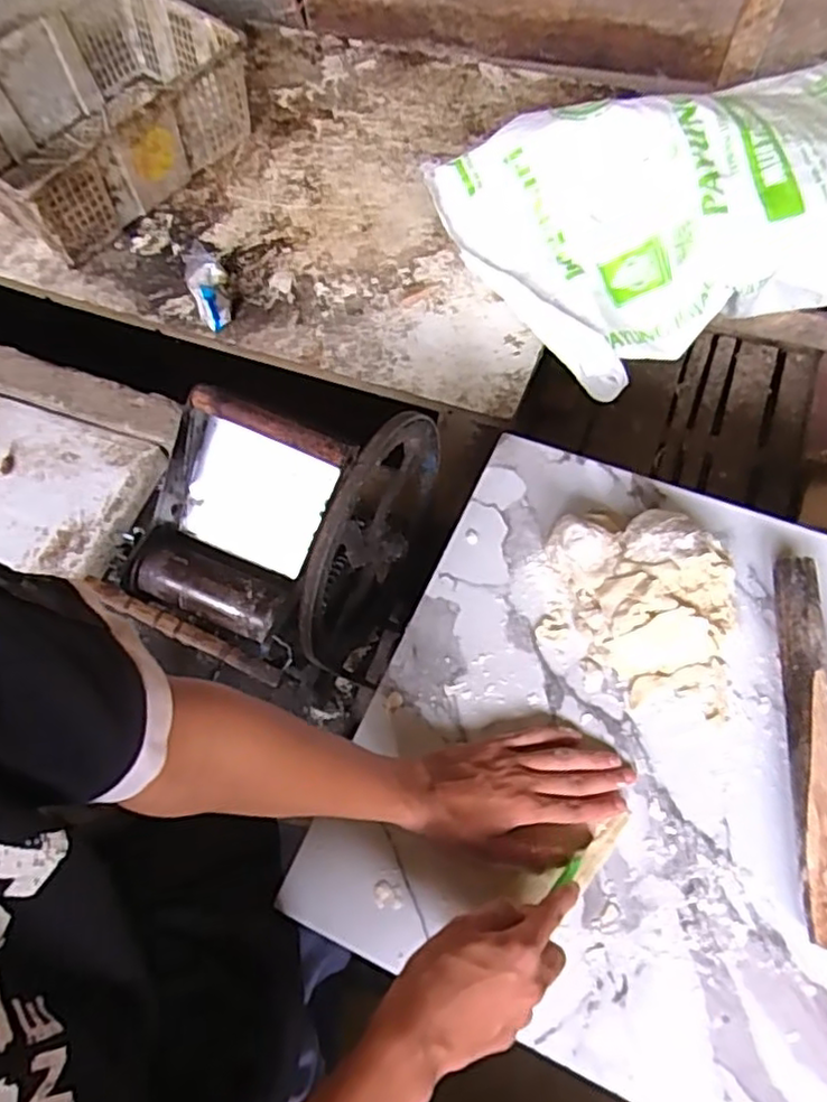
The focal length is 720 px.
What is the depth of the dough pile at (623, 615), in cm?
62.0
